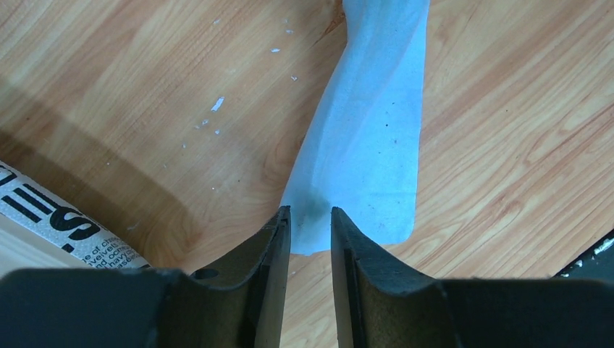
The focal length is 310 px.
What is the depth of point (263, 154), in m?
0.16
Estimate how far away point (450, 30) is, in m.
0.15
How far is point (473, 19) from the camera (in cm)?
15.3
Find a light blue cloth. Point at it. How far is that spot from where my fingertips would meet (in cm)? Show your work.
Where the fingertips would meet: at (309, 213), depth ≈ 14.9 cm
Light blue cloth: at (355, 170), depth ≈ 16.5 cm
Forward = object depth - fingertip depth = 16.5 - 14.9 = 1.6 cm
Right of the fingertips ≈ 2.4 cm
Down from the fingertips ≈ -2.1 cm
Total distance = sqrt(forward^2 + right^2 + down^2) = sqrt(1.6^2 + 2.4^2 + (-2.1)^2) = 3.6 cm
